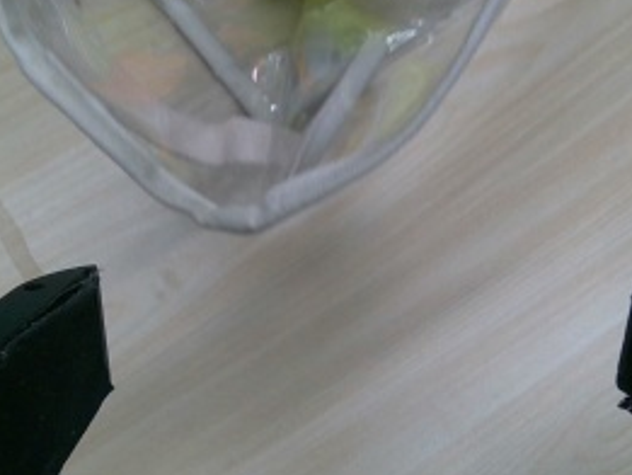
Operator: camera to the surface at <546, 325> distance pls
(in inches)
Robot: 9.4 inches
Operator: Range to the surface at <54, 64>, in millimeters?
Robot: 136 millimeters
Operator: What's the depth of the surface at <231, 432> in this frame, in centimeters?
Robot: 22.8 centimeters
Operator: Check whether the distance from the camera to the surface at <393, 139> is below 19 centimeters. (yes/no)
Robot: yes
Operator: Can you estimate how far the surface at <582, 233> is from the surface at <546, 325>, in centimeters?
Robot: 4.8 centimeters
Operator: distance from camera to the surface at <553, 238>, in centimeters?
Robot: 24.8 centimeters
